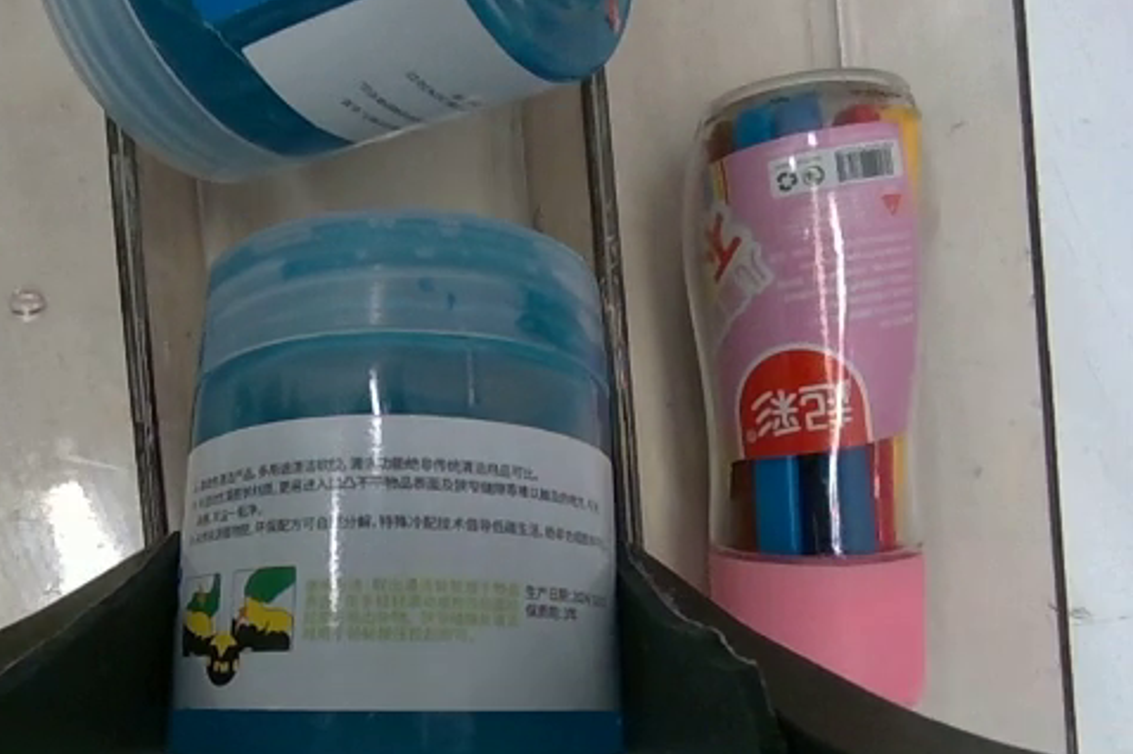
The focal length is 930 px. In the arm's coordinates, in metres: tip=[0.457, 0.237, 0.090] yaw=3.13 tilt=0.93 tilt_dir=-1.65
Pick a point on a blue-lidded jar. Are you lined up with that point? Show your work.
Blue-lidded jar: pixel (399, 570)
Where the gripper would land if lowered vertically: (400, 563)
Error right in the picture ≈ -0.002 m
Error up in the picture ≈ 0.002 m
Picture right, in the arm's axes = (cos(yaw), sin(yaw)) = (cos(3.13), sin(3.13)) = (-1.000, 0.012)
Picture up, in the arm's axes = (-sin(yaw), cos(yaw)) = (-0.012, -1.000)
Move = error right × picture right + error up × picture up = -0.002 × (-1.000, 0.012) + 0.002 × (-0.012, -1.000) = (0.002, -0.002) m
Goal = tip + move = (0.457, 0.237) + (0.002, -0.002) = (0.459, 0.235) m
Distance to move = √(0.002² + (-0.002)²) = 0.003 m
Lined up (within 0.02 m)? 0.003 < 0.02, so yes
